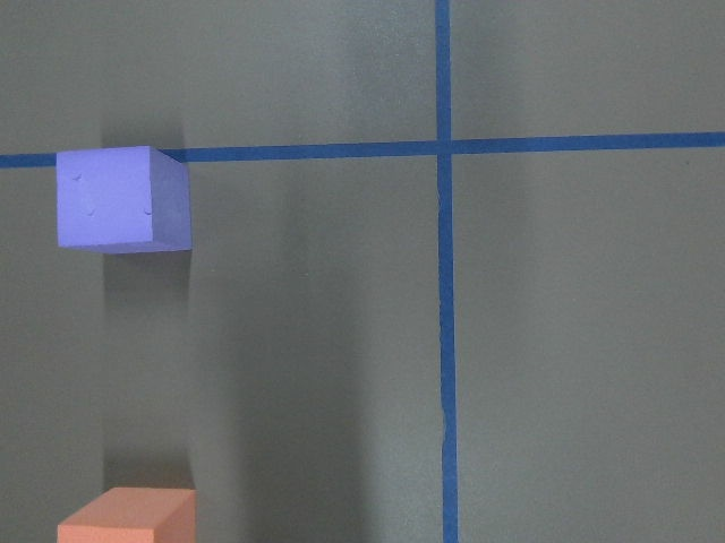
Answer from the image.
For the log: distance between the surface at (494, 526) and the surface at (400, 371) (inches)?
Answer: 4.9
How far is the surface at (494, 526) from me, looking through this camera (inches)?
Answer: 14.2
Could you estimate how far the surface at (641, 508) is from the camera (inches)?
Answer: 13.9
